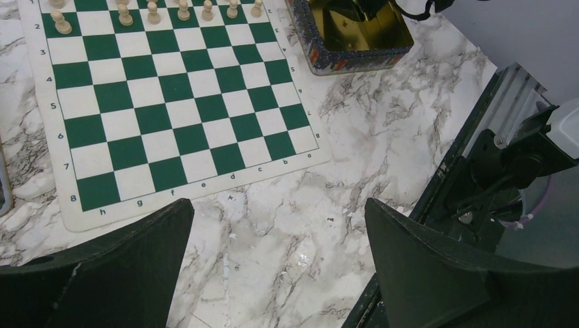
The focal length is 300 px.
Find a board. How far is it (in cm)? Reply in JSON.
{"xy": [179, 114], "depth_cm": 38.0}
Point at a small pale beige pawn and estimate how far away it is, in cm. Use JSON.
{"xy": [63, 25], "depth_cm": 36.1}
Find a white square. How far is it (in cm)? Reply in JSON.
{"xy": [91, 156], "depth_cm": 33.3}
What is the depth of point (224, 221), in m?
0.36
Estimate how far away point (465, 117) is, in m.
0.55
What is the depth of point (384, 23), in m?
0.52
